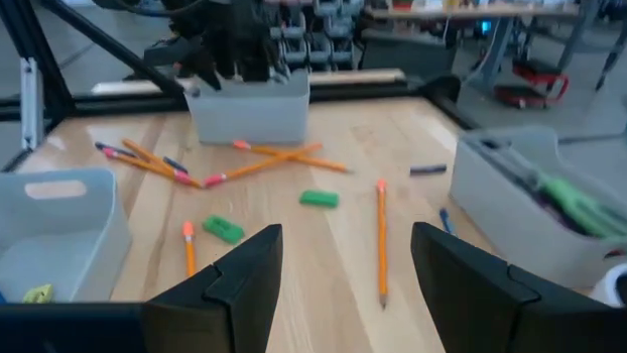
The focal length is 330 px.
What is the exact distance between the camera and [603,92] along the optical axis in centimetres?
308.7

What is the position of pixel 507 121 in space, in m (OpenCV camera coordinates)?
(1.527, -0.432, 2.533)

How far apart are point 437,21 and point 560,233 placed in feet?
8.342

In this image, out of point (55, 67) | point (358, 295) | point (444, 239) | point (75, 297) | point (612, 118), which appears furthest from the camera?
point (612, 118)

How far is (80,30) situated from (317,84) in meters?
0.436

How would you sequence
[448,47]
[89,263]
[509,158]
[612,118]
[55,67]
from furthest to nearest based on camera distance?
[612,118]
[448,47]
[55,67]
[509,158]
[89,263]

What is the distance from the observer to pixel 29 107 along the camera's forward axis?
1.712 feet

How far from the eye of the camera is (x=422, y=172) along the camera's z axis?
1.567 ft

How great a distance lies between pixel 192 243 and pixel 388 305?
8.43 inches

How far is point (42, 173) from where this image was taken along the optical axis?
12.77 inches

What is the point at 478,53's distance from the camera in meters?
3.890

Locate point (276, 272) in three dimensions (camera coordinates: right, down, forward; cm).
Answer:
(-1.0, 2.7, 9.2)

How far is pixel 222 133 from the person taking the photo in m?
0.522

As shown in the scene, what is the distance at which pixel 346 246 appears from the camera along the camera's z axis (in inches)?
14.13

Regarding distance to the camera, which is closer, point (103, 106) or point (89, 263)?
point (89, 263)

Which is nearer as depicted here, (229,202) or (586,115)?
(229,202)

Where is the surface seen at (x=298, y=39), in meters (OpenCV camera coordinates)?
(-0.095, -0.892, 2.129)

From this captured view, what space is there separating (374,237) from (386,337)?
11.8 cm

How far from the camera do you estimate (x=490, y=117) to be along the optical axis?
2594mm

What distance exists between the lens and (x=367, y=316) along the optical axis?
0.290 meters

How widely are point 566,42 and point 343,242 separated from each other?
3711 millimetres

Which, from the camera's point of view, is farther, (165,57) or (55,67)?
(55,67)

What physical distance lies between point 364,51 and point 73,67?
9.696 ft
